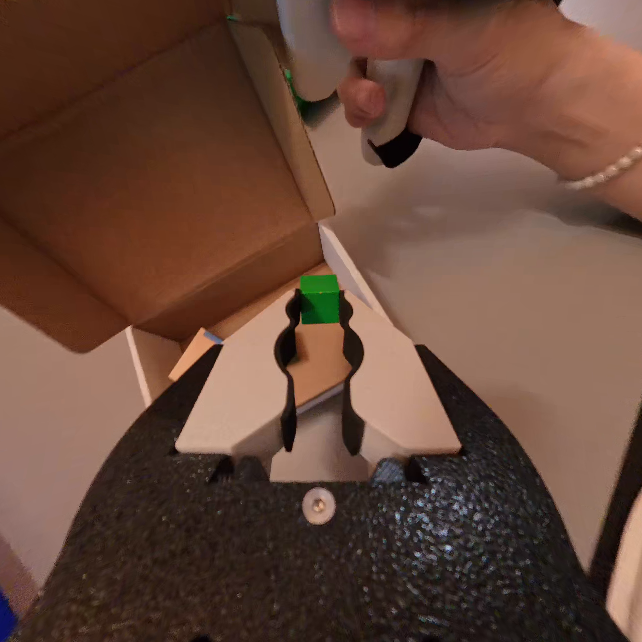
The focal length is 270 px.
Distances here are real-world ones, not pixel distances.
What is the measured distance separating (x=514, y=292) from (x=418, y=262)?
73mm

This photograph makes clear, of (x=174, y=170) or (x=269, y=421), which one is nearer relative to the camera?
(x=269, y=421)

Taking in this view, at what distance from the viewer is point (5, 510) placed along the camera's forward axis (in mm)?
215

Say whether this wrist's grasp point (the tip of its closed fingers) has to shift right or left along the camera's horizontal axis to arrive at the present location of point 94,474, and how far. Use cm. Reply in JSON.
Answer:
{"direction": "left", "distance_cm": 17.8}

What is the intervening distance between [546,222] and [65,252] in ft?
1.079

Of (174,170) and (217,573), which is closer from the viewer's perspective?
(217,573)

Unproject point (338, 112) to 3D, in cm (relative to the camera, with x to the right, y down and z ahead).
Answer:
(1.9, -22.1, 28.6)

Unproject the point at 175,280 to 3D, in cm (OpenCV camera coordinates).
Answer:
(-9.5, -2.7, 17.6)

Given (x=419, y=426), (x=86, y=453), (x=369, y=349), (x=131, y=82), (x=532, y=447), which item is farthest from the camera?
(x=86, y=453)

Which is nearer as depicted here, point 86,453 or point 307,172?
point 307,172

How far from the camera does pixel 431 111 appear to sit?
6.26 inches

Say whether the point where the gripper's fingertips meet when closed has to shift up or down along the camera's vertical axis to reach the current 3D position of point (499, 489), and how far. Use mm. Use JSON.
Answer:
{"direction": "down", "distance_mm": 50}

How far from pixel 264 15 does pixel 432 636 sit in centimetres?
18.7

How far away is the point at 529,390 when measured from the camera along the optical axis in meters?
0.183

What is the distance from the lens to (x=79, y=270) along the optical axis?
0.153m

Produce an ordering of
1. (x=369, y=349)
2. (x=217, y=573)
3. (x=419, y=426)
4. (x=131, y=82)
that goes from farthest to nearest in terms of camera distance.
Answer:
(x=131, y=82), (x=369, y=349), (x=419, y=426), (x=217, y=573)

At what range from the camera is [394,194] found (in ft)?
0.807

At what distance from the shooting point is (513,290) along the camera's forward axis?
20.4cm

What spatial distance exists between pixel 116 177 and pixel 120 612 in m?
0.168

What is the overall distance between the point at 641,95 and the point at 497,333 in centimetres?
13.9

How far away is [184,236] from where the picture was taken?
16.3cm

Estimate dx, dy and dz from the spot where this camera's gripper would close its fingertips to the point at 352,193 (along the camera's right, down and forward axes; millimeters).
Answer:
(30, -106, 101)

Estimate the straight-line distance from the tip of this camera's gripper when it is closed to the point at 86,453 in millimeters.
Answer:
236

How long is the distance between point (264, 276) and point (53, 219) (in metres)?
0.117

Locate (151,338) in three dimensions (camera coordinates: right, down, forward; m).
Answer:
(-0.125, 0.013, 0.199)

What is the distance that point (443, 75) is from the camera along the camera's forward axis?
130 mm

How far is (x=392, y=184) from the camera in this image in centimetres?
24.9
